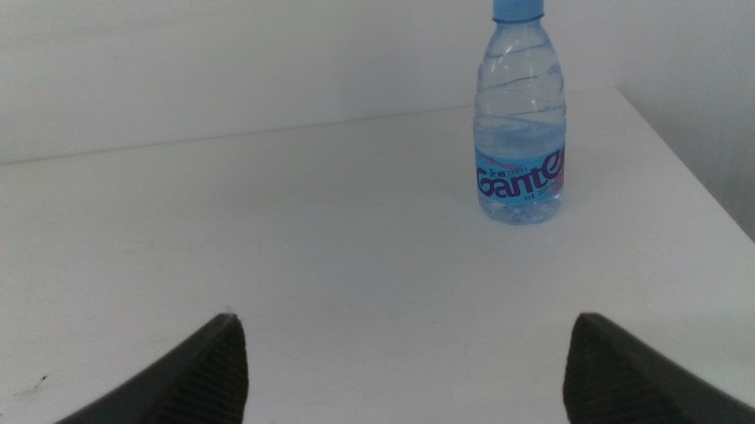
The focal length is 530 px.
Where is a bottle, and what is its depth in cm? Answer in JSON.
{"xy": [520, 105], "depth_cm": 36.2}
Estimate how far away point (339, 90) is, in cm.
61.0
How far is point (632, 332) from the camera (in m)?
0.304
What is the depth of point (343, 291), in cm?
37.1
